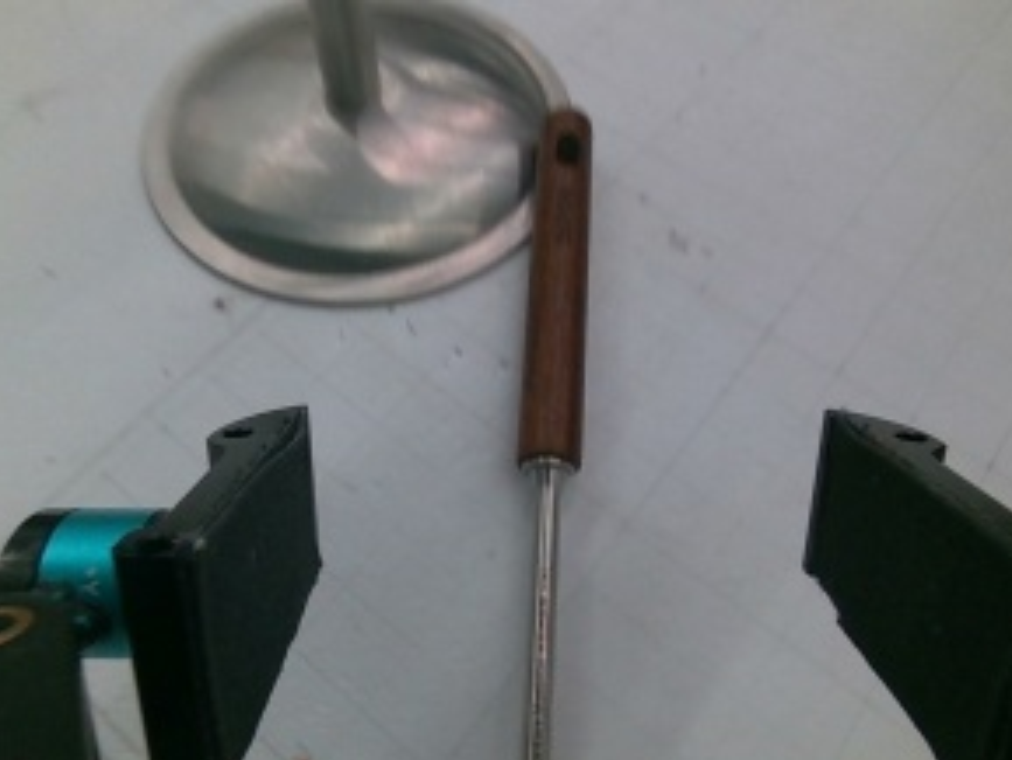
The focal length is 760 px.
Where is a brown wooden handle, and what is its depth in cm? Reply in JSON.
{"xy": [565, 152], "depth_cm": 24.3}
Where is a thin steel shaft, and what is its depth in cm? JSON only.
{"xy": [544, 467], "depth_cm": 20.3}
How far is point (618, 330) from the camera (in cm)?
23.2
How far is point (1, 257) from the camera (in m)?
0.241
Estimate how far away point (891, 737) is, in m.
0.183
